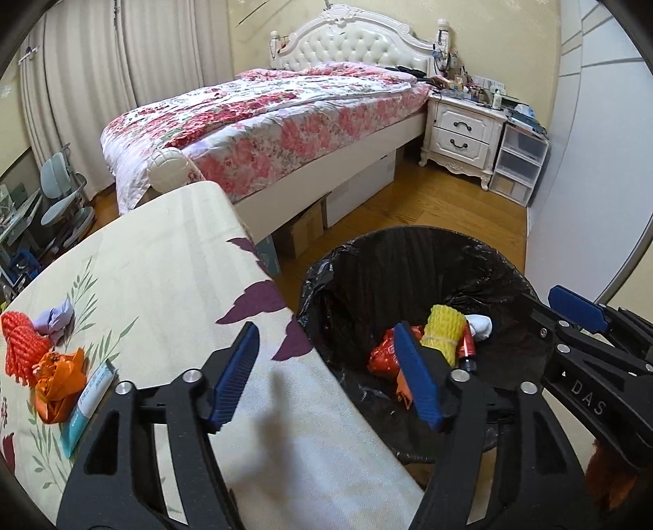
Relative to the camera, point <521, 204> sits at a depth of 1367 millimetres.
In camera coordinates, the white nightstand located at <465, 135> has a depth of 1325 millimetres.
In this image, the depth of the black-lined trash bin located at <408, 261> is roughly 316 millimetres.
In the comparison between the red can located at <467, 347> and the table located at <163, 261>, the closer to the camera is the table.
